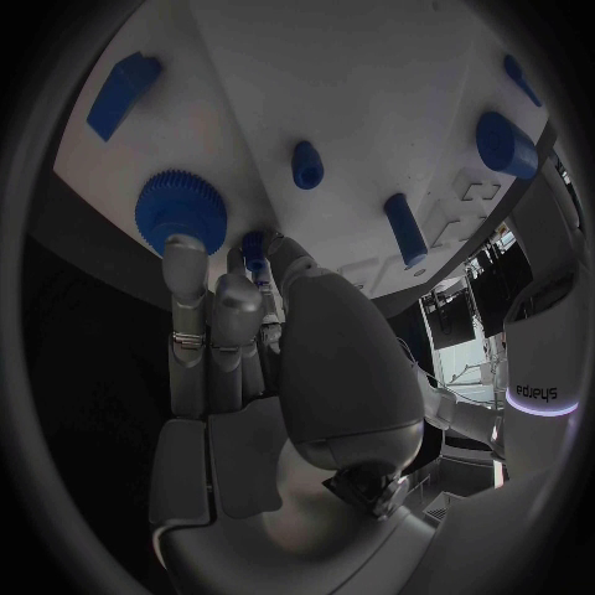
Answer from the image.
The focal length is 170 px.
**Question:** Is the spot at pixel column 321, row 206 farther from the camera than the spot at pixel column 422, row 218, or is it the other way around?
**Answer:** the spot at pixel column 422, row 218

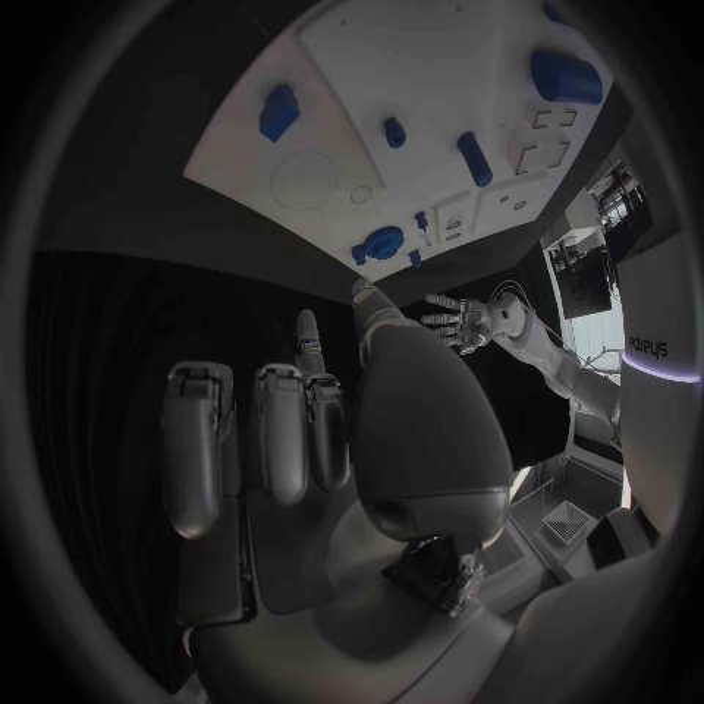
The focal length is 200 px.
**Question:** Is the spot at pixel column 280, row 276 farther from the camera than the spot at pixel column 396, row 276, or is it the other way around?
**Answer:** the spot at pixel column 396, row 276

